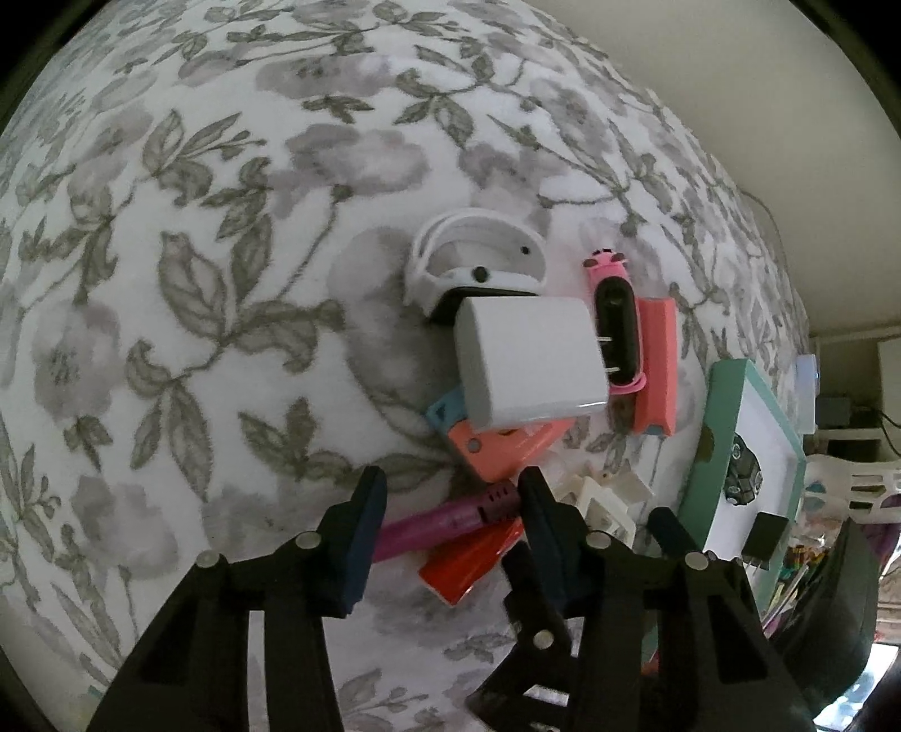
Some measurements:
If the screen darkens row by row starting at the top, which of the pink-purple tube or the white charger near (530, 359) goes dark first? the white charger
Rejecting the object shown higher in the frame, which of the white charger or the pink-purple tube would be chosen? the pink-purple tube
